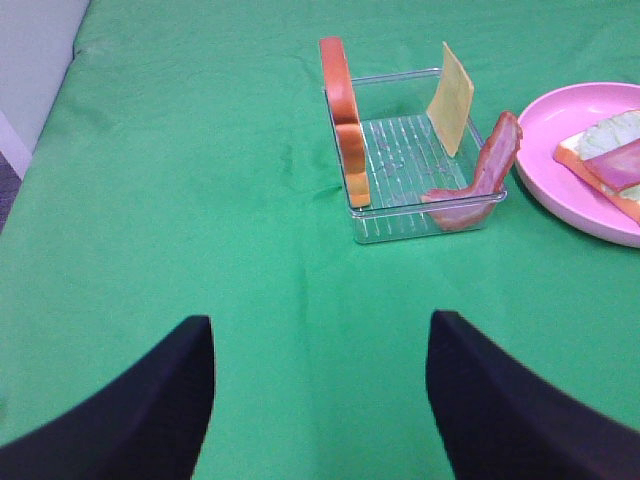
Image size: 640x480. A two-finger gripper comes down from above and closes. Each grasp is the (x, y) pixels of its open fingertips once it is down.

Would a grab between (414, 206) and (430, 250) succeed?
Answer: Yes

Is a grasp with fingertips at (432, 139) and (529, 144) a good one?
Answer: Yes

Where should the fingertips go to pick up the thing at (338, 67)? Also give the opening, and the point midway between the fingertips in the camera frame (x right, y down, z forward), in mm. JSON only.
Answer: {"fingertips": [[417, 138], [522, 146]], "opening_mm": 87, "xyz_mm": [130, -65, 425]}

